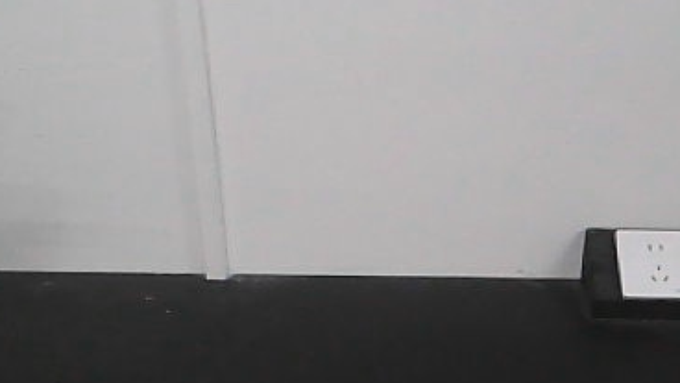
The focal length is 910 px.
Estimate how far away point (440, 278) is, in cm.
108.2
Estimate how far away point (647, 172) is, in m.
1.02
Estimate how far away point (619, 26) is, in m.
0.96
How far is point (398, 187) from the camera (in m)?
1.05
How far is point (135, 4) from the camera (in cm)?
96.7
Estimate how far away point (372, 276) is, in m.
1.09
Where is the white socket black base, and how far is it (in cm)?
(669, 274), 99.7 cm
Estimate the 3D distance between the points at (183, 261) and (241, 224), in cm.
8.7
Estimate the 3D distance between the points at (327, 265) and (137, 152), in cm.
25.4
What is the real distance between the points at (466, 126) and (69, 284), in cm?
50.9
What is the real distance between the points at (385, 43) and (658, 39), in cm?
29.0
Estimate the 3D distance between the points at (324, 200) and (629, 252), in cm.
35.1
